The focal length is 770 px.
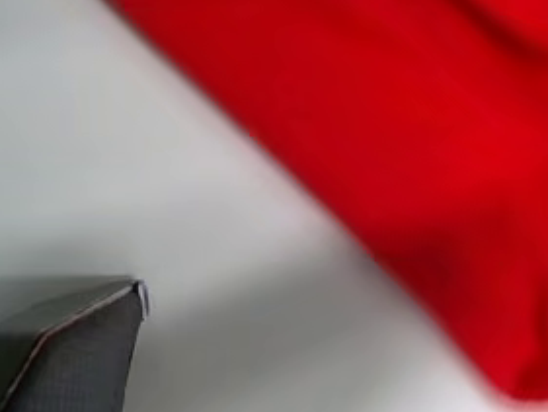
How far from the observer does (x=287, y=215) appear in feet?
0.37

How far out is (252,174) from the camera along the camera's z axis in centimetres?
11.2

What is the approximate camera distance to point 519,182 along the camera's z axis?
0.14 m

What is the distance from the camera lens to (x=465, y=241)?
0.420 ft

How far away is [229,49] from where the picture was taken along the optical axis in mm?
111

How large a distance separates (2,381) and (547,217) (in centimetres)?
10.3

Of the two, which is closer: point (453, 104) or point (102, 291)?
point (102, 291)

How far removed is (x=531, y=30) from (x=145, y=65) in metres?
0.07

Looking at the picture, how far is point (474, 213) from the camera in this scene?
0.425 ft

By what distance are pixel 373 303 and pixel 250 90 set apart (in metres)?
0.04

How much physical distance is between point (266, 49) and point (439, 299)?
0.05 m

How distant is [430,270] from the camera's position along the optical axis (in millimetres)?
124

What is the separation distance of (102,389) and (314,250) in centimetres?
4.0

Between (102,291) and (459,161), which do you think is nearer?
(102,291)

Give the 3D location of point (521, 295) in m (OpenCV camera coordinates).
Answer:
(0.045, 0.016, 0.133)

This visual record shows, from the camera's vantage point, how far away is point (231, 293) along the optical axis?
107 millimetres

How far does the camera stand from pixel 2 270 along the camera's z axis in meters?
0.09

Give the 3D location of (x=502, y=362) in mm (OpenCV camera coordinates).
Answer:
(40, 27, 129)

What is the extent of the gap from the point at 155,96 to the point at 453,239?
0.178 ft

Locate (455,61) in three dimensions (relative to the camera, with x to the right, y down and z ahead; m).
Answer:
(0.031, -0.025, 0.130)
